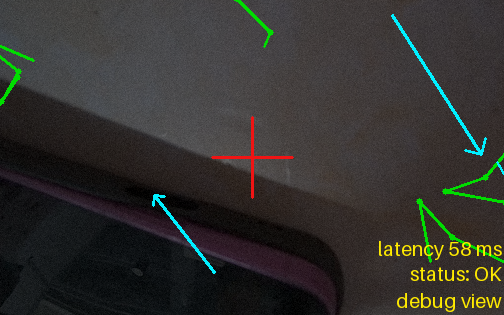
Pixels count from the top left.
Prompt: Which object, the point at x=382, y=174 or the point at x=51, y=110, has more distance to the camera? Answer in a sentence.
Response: Of the pair the point at x=382, y=174 and the point at x=51, y=110, the one farther out is the point at x=51, y=110.

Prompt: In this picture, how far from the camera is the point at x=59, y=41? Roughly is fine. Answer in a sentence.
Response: Looking through the camera, the point at x=59, y=41 is about 0.09 m away.

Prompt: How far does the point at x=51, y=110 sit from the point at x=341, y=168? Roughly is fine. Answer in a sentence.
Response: Measured in 3D, the distance from the point at x=341, y=168 to the point at x=51, y=110 is 0.08 m.

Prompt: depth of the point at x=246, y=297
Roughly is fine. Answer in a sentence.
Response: The point at x=246, y=297 appears at a camera distance of 0.09 m.

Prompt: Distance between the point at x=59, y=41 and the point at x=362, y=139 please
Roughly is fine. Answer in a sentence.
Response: Between the point at x=59, y=41 and the point at x=362, y=139, the distance is 0.07 m.

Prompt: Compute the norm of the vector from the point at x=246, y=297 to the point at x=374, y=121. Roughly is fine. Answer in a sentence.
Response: The point at x=246, y=297 and the point at x=374, y=121 sit about 0.05 m from each other.

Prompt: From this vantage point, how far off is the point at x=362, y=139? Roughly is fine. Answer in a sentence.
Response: The picture puts the point at x=362, y=139 at a depth of 0.07 m.

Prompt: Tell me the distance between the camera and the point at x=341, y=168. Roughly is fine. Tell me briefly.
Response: The point at x=341, y=168 sits 0.08 m from the camera.

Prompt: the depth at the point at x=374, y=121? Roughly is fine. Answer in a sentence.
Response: The point at x=374, y=121 appears at a camera distance of 0.07 m.

